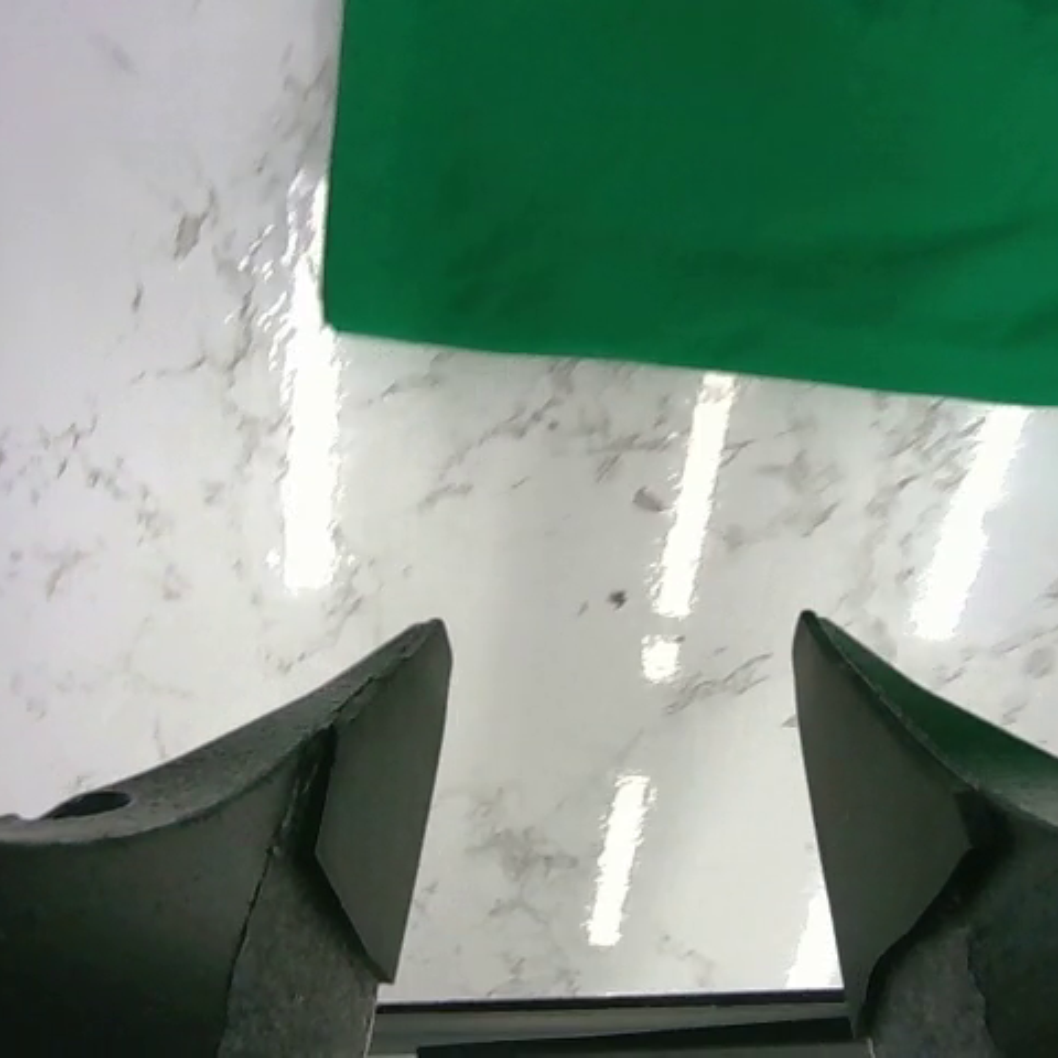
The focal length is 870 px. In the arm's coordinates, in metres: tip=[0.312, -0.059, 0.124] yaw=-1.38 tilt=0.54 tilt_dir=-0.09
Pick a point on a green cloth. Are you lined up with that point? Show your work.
Green cloth: at (995, 199)
Where the gripper would land: (558, 460)
Error right in the picture ≈ 0.127 m
Error up in the picture ≈ 0.072 m
Picture right, in the arm's axes = (cos(yaw), sin(yaw)) = (cos(-1.38), sin(-1.38)) = (0.190, -0.982)
Picture up, in the arm's axes = (-sin(yaw), cos(yaw)) = (0.982, 0.190)
Move = error right * picture right + error up * picture up = 0.127 * (0.190, -0.982) + 0.072 * (0.982, 0.190) = (0.095, -0.111) m
Target = tip + move = (0.312, -0.059) + (0.095, -0.111) = (0.407, -0.170) m
Length of the move = sqrt(0.095^2 + (-0.111)^2) = 0.146 m
Lined up (within 0.02 m)? 0.146 >= 0.02, so no
